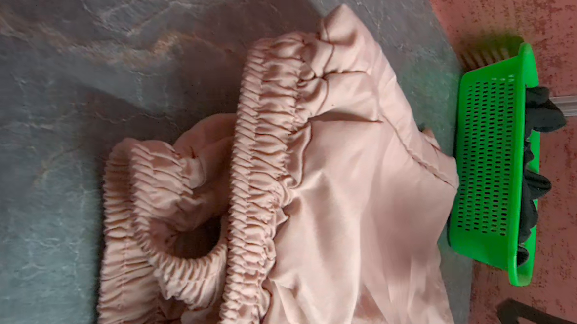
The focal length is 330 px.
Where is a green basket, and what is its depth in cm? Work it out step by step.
Pixel: (490, 137)
Edge pixels: (491, 265), (494, 63)
Span in the image = sqrt((494 - 491)^2 + (265 - 63)^2) = 202 px
Actual span ≈ 31.6 cm
Depth = focal length * actual span / span in the image = 330 * 31.6 / 202 = 51.6 cm
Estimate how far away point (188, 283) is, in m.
0.136
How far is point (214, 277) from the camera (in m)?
0.140
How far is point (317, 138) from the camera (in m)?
0.171
